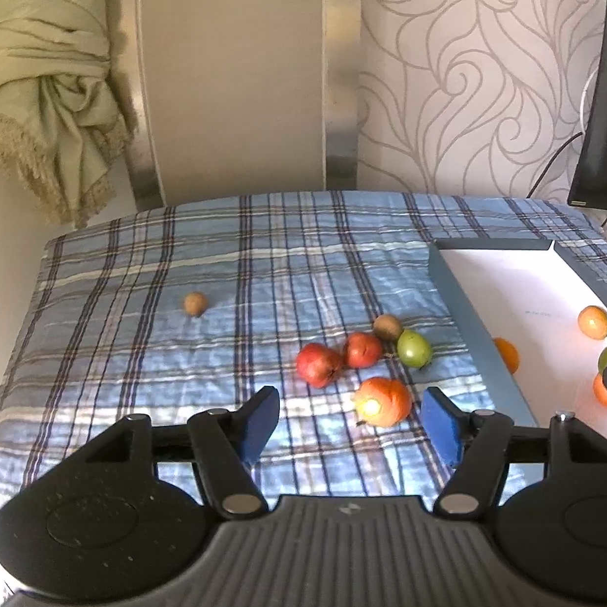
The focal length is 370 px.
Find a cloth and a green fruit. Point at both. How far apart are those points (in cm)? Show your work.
Cloth: pixel (55, 140), depth ≈ 33.2 cm
Green fruit: pixel (413, 349), depth ≈ 29.1 cm
Offset in the image plane ≈ 51.5 cm
Depth offset = 33.2 − 29.1 = 4.1 cm
Straight-line distance = √(offset in the image plane² + depth offset²) = √(51.5² + 4.1²) = 51.7 cm
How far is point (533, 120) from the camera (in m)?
0.605
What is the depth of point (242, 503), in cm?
5.9
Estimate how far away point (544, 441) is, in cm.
8.3
